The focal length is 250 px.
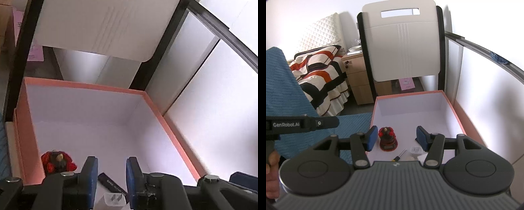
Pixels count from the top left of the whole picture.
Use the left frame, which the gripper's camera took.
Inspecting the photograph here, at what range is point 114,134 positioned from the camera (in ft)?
2.037

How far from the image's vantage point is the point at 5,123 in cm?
49.0

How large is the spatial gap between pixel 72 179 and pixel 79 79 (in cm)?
98.8

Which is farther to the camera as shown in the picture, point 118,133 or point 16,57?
point 118,133

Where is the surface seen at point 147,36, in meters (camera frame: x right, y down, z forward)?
(0.042, -0.155, 0.549)

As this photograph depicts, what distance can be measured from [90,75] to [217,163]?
25.32 inches

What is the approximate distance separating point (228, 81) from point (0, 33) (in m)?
0.879

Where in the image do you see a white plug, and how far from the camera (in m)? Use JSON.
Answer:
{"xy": [113, 202], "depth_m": 0.414}

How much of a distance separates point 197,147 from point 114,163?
0.620ft

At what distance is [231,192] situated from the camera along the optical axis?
8.7cm

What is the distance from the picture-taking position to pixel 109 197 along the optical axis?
0.419 meters

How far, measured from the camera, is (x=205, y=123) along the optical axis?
521 mm

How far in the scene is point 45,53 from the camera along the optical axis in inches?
51.91

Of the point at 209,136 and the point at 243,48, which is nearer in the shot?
the point at 243,48

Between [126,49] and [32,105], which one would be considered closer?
[32,105]

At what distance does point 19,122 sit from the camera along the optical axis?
1.461 ft

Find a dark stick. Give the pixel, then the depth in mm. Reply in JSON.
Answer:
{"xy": [112, 183], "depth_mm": 488}

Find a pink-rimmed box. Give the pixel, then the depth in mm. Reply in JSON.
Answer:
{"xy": [153, 111], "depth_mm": 583}

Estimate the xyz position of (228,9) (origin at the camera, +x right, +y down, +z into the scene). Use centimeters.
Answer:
(21.9, -20.8, 48.6)

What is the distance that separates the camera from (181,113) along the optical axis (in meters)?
0.572
